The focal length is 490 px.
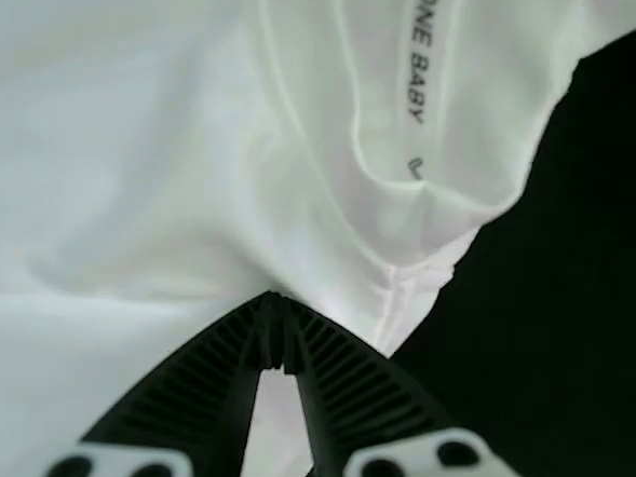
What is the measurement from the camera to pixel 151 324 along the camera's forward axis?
0.146 metres

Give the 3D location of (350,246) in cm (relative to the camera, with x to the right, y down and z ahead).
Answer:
(1.0, 0.2, 14.9)

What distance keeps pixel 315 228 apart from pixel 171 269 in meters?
0.044

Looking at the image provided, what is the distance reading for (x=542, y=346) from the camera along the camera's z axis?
14.5 cm

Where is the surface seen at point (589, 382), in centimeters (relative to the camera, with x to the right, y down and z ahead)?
(8.3, 4.4, 15.0)

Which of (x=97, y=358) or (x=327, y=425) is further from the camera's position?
(x=97, y=358)

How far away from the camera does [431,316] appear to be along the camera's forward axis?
0.147 meters

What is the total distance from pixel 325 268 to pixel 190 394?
2.37 inches

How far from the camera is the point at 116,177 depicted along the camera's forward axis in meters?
0.134

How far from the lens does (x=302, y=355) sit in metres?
0.115

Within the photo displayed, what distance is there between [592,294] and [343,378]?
3.20 inches

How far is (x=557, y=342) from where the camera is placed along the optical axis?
145 mm

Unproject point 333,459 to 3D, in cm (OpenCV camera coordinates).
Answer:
(0.3, 4.0, 8.8)

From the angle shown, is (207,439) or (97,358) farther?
(97,358)

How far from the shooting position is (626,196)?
0.130 m

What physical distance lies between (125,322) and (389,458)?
9.4cm

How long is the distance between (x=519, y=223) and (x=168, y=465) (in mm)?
104

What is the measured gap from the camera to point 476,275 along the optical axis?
13.9 centimetres

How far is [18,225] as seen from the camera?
134mm

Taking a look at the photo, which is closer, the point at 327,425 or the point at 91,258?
the point at 327,425
